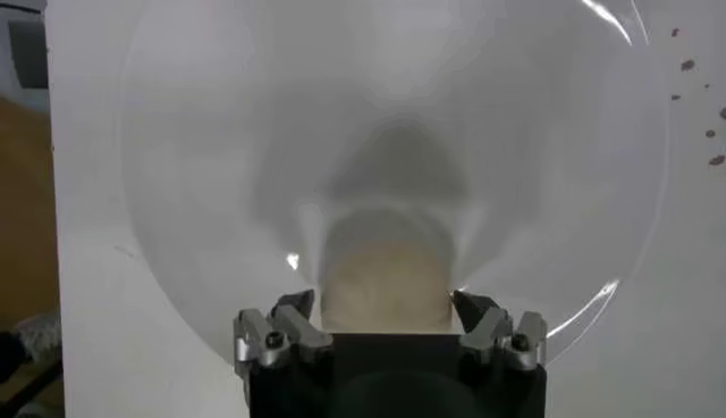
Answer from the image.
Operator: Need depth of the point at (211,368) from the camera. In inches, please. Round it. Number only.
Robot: 10
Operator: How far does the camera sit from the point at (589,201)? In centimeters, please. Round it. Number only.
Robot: 24
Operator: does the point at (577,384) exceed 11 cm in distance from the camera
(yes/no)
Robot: yes
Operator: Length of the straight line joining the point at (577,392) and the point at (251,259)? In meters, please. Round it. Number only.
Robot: 0.24
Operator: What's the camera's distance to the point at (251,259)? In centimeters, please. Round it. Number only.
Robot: 24
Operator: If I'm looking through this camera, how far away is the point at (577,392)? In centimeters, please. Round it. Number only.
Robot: 25
